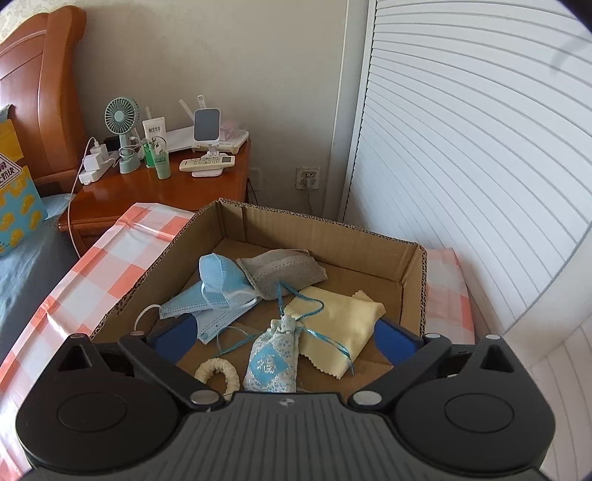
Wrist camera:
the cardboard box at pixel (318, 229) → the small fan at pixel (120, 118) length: 0.63 metres
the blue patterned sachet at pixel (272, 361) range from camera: 0.22 metres
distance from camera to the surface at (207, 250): 0.34 metres
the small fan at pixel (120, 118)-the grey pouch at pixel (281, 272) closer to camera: the grey pouch
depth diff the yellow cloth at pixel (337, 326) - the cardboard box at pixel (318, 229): -0.05 metres
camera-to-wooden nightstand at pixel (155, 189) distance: 0.59 metres
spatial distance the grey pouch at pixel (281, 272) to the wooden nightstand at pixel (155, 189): 0.46 metres
